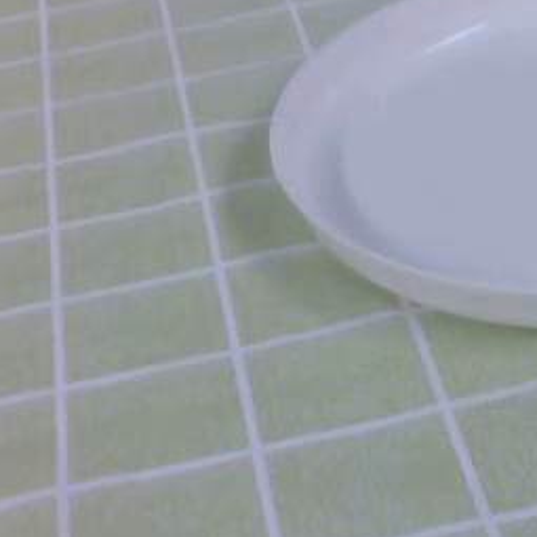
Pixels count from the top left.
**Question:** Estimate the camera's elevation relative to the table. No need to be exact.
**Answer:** 9 inches.

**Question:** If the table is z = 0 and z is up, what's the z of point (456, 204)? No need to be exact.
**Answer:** 0 inches.

